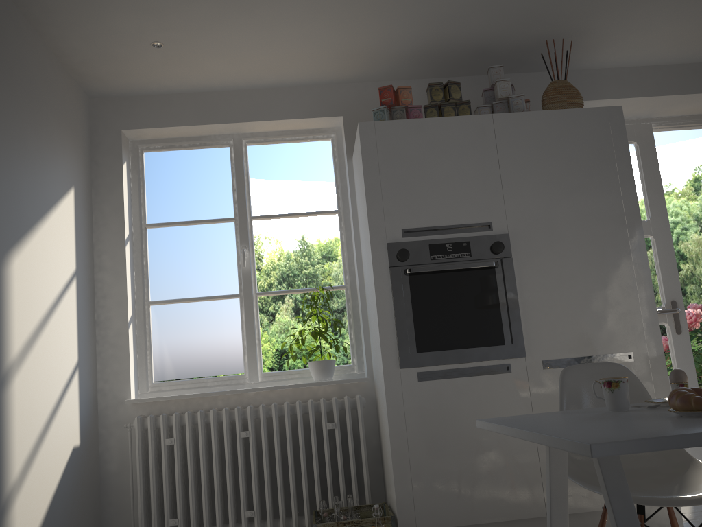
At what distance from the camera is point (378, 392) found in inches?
124

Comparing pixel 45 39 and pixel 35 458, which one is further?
pixel 45 39

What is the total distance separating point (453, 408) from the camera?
9.36 feet

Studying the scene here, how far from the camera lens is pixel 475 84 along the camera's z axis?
368 centimetres

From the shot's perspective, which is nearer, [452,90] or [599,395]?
[599,395]

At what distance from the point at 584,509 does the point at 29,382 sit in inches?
98.8

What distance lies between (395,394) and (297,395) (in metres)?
0.70

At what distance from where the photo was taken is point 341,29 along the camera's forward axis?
3.08m

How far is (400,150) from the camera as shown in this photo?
3.04m

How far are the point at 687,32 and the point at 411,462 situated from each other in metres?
2.83

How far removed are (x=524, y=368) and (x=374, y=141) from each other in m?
1.33

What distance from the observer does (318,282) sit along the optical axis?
12404 millimetres

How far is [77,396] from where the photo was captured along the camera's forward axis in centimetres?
300

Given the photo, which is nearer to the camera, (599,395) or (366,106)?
(599,395)

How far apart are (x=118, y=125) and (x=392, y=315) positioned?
1.97 m

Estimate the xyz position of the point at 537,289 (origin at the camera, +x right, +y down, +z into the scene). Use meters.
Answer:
(0.91, 0.01, 2.97)

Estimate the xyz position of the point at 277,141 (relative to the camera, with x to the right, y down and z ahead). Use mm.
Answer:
(-452, -897, 3730)

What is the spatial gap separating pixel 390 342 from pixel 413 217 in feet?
2.05

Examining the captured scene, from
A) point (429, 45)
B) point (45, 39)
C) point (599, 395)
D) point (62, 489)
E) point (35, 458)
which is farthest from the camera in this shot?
point (429, 45)

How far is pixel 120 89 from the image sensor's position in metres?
3.46

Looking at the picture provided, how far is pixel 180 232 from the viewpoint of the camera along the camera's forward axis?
143 inches

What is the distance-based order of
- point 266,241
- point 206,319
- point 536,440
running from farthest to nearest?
1. point 266,241
2. point 206,319
3. point 536,440

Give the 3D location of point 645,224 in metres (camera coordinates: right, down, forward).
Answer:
(1.91, -0.41, 3.93)
